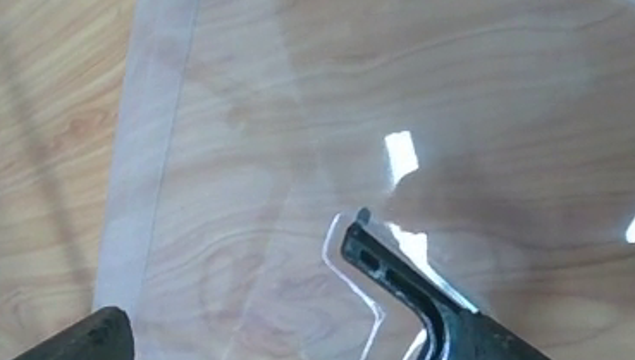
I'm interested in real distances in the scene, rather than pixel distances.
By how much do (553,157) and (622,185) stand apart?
15 millimetres

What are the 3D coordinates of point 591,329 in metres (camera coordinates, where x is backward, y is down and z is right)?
(-0.158, 0.033, 0.060)

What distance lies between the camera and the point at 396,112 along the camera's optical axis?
0.581 ft

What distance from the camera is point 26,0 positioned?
0.895 feet

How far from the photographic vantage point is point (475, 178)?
16.7 centimetres

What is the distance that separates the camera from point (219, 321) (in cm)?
24.8

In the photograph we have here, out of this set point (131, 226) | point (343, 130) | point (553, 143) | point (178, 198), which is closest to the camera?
point (553, 143)

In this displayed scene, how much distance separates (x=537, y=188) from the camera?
158 mm

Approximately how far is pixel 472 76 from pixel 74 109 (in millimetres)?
164

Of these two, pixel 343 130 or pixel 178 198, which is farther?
pixel 178 198

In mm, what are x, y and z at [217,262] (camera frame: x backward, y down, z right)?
(-240, 27, -32)

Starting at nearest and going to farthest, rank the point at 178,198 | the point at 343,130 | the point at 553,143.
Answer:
the point at 553,143 < the point at 343,130 < the point at 178,198

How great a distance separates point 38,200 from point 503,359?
24.3 cm

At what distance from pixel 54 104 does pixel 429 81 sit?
0.17 metres

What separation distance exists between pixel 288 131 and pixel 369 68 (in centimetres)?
3.4

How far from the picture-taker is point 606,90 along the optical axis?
143 millimetres

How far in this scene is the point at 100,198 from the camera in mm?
277

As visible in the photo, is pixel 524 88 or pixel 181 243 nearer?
pixel 524 88

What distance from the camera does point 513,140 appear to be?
0.520 feet

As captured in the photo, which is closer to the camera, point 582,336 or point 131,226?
point 582,336

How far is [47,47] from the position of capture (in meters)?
0.27

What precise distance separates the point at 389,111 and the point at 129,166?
0.378 ft

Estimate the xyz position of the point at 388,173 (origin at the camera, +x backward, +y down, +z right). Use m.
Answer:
(-0.184, -0.001, 0.018)
